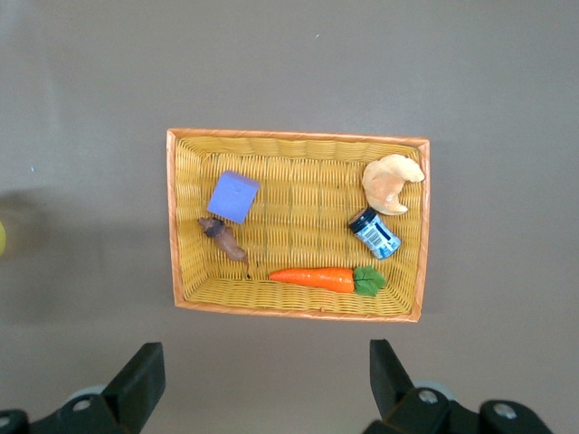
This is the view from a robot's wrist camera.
> wrist camera vertical offset from the gripper's centerline to the yellow basket @ (298, 136)
In cm, please. Digits only. Count up as positive.
13.8
> Suppose you drive the end effector forward by 24 centimetres. Would you still come up short of the yellow basket @ (298, 136)? (yes/no)
Yes.
> How far to the side of the end effector does the yellow basket @ (298, 136) lie, in cm? Digits only. Positive means left.
-2.5
